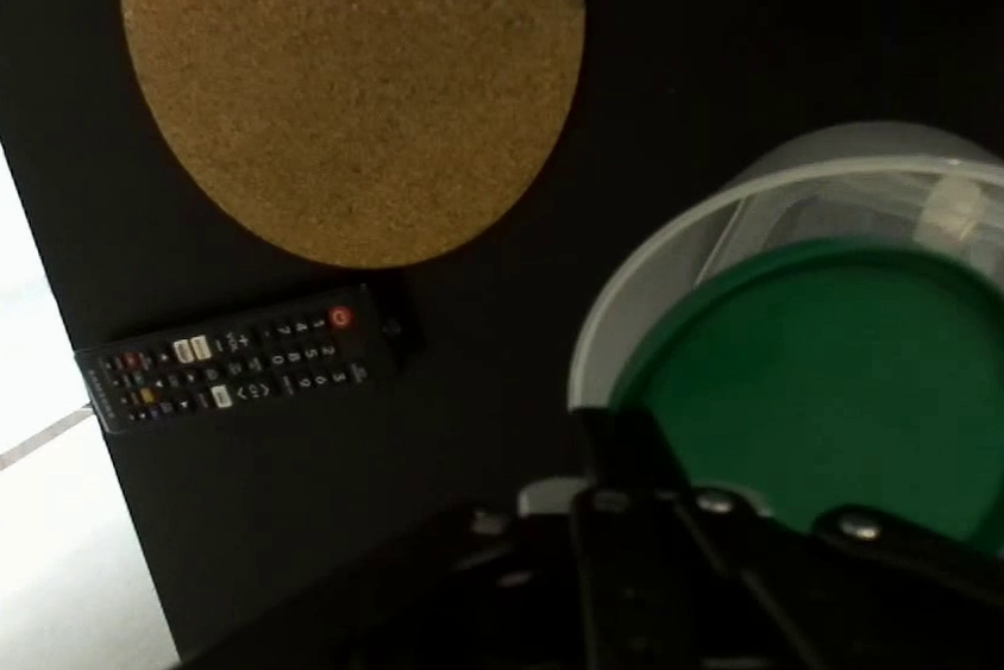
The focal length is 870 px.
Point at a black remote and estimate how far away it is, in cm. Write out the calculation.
Location: (293, 349)
Opposite edges: (225, 317), (246, 406)
Apparent span = sqrt((246 - 225)^2 + (406 - 317)^2) = 91 px
Physical span ≈ 4.1 cm
Depth = focal length * physical span / apparent span = 870 * 4.1 / 91 = 39.2 cm
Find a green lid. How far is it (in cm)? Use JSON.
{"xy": [838, 379], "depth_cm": 18.4}
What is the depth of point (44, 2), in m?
0.360
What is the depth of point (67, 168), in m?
0.392
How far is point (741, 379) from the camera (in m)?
0.187
